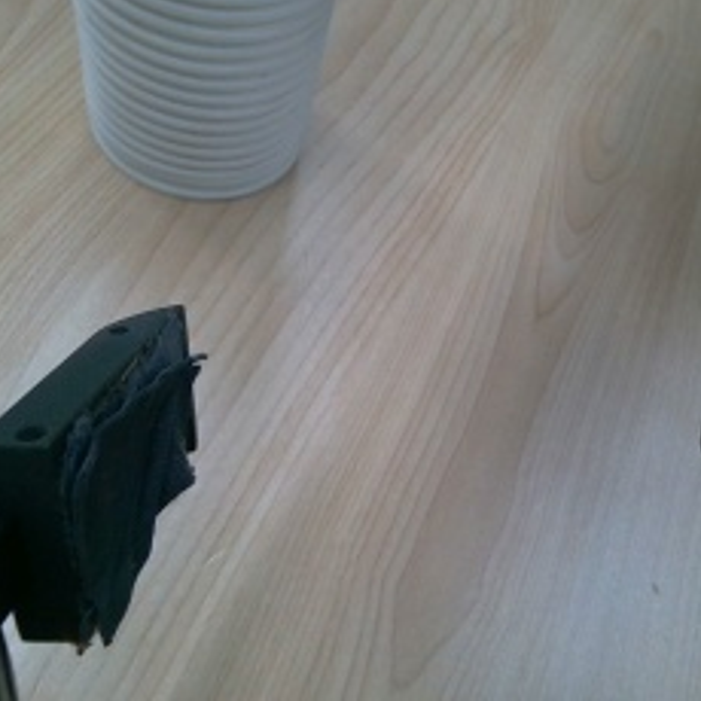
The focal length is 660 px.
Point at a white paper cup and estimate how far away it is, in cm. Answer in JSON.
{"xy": [202, 38], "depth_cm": 16.6}
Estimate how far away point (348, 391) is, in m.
0.202
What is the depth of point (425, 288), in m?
0.226
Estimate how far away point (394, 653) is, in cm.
17.2
